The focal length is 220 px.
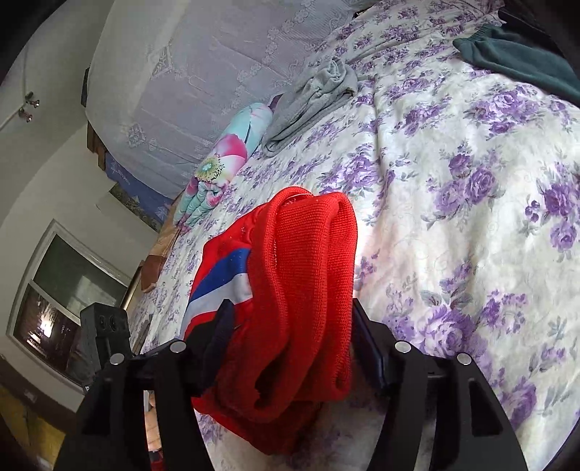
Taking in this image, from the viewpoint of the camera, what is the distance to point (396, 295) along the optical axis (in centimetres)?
10.1

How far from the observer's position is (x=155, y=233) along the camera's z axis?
175.2cm

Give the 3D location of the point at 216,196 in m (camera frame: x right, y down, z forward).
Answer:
(-0.206, -0.137, 0.576)

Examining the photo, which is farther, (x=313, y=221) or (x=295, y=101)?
(x=295, y=101)

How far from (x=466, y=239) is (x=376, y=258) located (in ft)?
0.175

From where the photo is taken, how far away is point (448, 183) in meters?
0.104

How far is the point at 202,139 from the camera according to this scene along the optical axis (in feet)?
2.952

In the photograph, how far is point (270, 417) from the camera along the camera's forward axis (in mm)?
83

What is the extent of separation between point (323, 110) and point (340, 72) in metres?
0.097

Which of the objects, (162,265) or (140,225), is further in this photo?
(140,225)

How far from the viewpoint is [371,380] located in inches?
2.64

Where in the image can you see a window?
(69, 300)

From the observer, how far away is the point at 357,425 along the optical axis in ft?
0.236

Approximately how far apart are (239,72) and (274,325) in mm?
873

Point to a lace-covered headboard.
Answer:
(189, 83)

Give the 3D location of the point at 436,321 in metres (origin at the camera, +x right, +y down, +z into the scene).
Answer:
(0.063, 0.032, 0.078)

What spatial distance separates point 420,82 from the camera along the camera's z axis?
0.182 meters

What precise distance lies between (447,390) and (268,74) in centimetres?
88.1

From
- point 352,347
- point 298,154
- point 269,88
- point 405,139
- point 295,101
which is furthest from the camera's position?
point 269,88
